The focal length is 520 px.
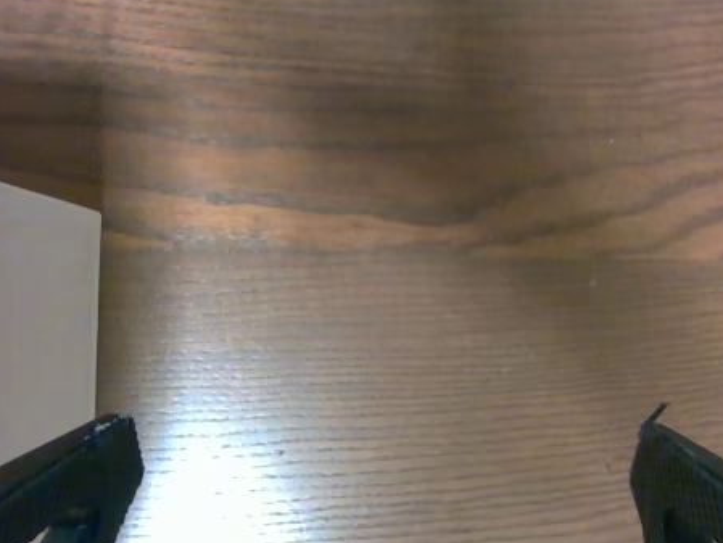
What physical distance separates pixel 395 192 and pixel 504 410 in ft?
0.390

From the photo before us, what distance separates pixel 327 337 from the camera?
0.242 metres

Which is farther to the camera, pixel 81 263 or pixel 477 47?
pixel 477 47

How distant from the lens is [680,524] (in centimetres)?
8.0

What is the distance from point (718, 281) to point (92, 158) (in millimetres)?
316

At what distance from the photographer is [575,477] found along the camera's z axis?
260 mm

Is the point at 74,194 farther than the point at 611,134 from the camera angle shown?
No

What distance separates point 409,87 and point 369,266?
0.287 ft

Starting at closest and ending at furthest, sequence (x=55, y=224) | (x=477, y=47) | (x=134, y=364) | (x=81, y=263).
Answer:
(x=55, y=224) → (x=81, y=263) → (x=134, y=364) → (x=477, y=47)

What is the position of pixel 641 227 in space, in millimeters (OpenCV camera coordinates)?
(146, -23, 266)

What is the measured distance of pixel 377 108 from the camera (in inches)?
9.67

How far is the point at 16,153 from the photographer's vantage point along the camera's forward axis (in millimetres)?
223

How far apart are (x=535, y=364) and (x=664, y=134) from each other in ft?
0.458

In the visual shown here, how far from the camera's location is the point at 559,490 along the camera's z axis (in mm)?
259

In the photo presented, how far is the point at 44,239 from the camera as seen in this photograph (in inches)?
6.76

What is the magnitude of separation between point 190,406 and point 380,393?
85 millimetres

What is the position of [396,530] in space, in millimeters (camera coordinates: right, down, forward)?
(17, 123, 246)

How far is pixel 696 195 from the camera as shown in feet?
0.888

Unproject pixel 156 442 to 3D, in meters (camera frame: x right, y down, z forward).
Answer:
(-0.089, 0.075, 0.231)

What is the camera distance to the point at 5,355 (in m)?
0.150

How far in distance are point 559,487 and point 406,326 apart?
114 mm

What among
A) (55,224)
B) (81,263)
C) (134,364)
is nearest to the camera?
(55,224)

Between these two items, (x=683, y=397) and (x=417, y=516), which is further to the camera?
(x=683, y=397)
